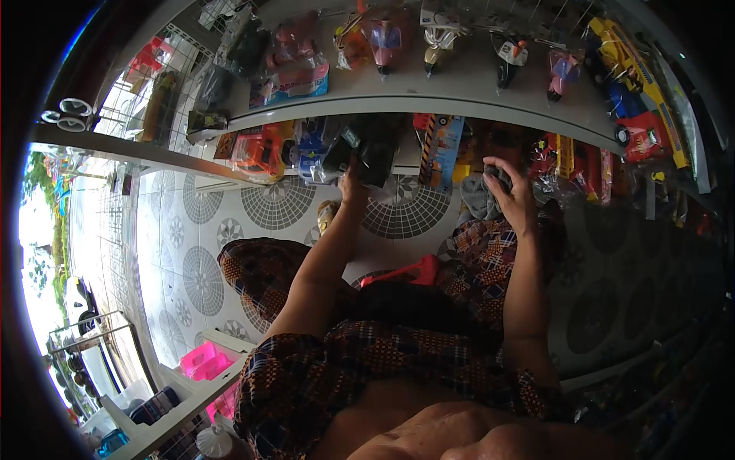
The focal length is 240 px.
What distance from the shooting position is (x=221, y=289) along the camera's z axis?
36.20 inches

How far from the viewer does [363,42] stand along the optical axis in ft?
1.023

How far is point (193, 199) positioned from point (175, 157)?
61.5cm

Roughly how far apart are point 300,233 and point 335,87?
602 millimetres

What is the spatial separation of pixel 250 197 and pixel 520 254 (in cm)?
97.0

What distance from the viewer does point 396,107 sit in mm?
531

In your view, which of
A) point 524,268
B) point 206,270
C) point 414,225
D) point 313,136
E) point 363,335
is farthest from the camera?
point 206,270

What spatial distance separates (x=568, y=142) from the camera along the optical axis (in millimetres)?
452

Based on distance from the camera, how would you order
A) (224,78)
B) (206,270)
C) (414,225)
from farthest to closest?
(206,270)
(414,225)
(224,78)

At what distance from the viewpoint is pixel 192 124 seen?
1.273 ft

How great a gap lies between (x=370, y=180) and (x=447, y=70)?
11.65 inches

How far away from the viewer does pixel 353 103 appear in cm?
50.1

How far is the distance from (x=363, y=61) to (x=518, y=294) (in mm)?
482

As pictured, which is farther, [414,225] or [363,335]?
[414,225]

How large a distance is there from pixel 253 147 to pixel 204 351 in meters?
0.904

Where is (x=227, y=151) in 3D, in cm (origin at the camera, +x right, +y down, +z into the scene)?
(-42.1, -23.3, 52.0)

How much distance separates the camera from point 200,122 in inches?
15.30

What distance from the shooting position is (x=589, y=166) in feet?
1.495

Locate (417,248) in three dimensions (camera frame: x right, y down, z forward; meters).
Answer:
(0.127, 0.041, 0.811)

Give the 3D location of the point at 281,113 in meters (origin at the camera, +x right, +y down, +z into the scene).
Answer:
(-0.238, -0.296, 0.479)

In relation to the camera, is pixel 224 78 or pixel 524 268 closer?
pixel 524 268

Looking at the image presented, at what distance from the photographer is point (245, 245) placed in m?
0.447
